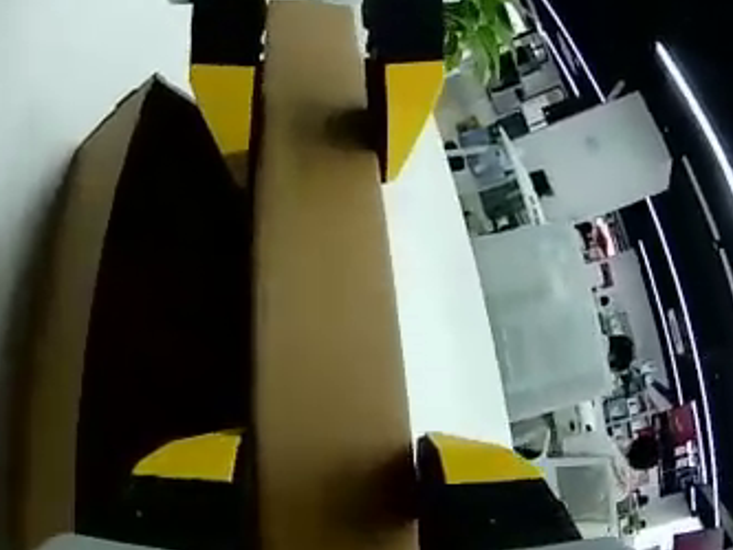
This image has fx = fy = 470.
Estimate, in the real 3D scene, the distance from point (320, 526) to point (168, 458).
39 millimeters

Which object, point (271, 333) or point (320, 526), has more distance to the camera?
point (271, 333)

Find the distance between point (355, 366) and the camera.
120 millimeters

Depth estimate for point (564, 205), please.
5181 millimeters

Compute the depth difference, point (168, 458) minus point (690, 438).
-2454 millimeters

